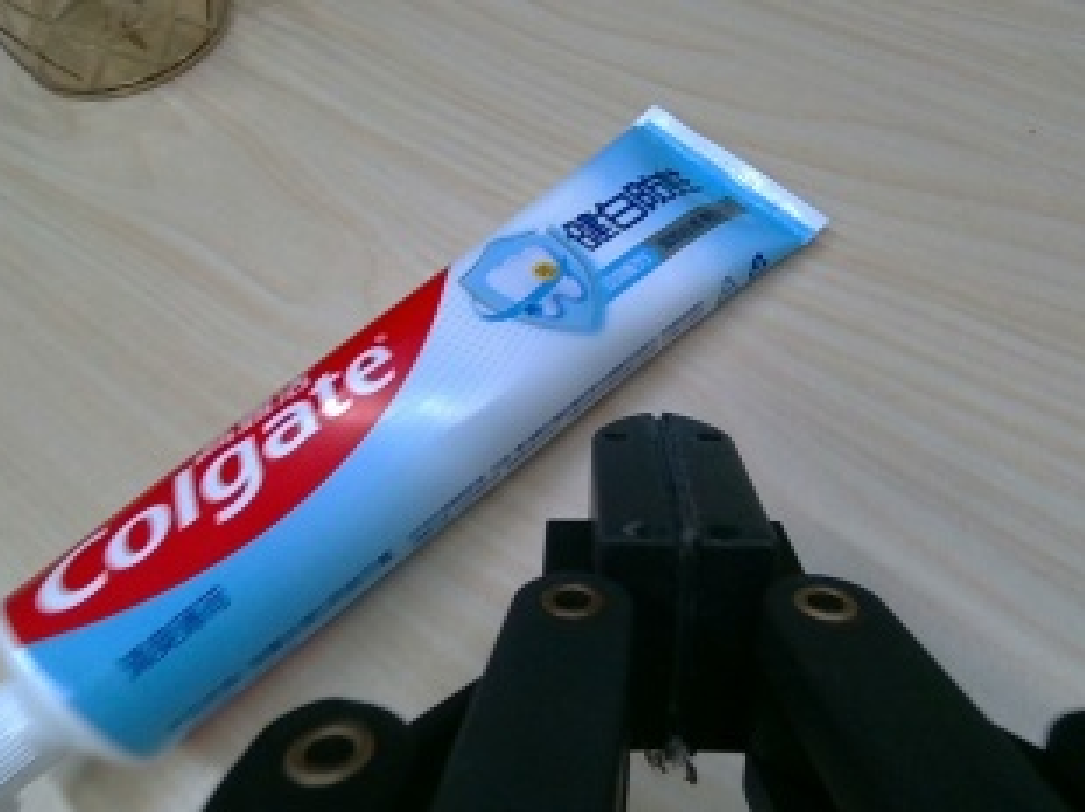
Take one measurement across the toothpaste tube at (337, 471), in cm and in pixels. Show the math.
True span ≈ 3.9 cm
Opposite edges: (277, 393), (401, 553)
Span in the image = √((401 − 277)² + (553 − 393)²) = 202 px
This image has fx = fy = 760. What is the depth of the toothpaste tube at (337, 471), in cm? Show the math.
Distance = focal length × true span ÷ span in the image = 760 × 3.9 ÷ 202 = 14.7 cm
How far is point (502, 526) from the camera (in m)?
0.162
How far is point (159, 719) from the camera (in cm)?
12.5
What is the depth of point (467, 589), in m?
0.157
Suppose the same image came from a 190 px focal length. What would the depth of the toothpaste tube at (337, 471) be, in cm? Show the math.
Distance = focal length × true span ÷ span in the image = 190 × 3.9 ÷ 202 = 3.7 cm
